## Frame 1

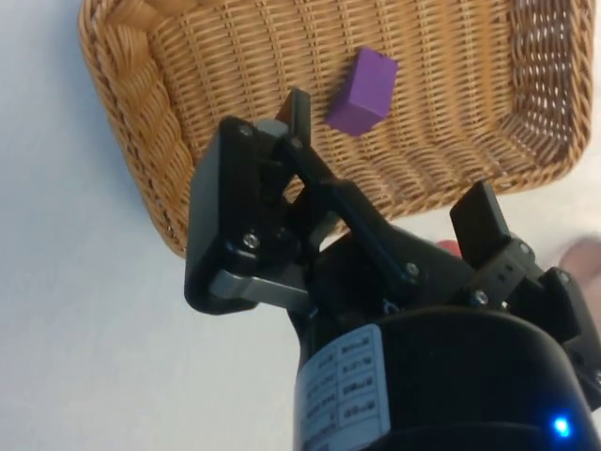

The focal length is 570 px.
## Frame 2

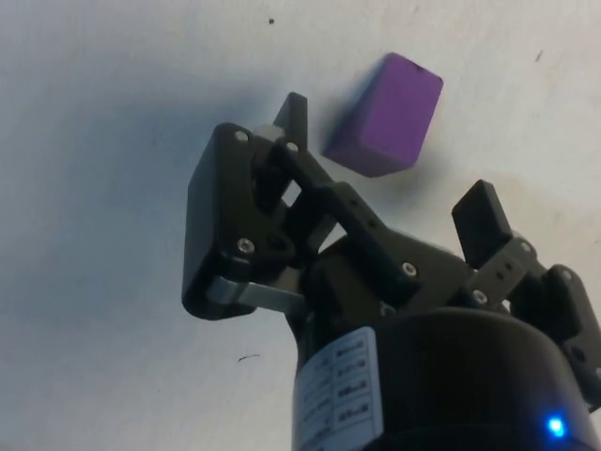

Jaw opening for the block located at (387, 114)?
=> Looks like 3.7 centimetres.
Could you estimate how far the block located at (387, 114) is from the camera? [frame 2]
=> 23.8 centimetres or so.
